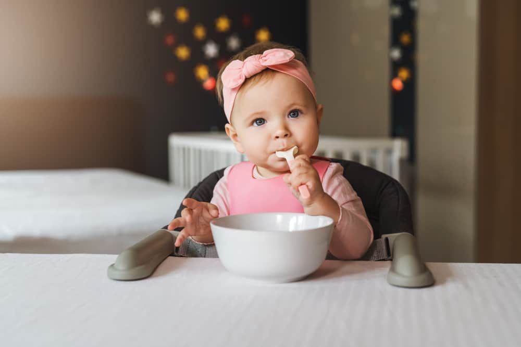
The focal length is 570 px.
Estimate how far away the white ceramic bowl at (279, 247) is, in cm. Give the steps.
Endpoints: (212, 233), (332, 233)
True span: about 11.6 cm
Apparent span = 332 - 212 = 120 px
Depth = focal length * true span / apparent span = 570 * 11.6 / 120 = 55.1 cm
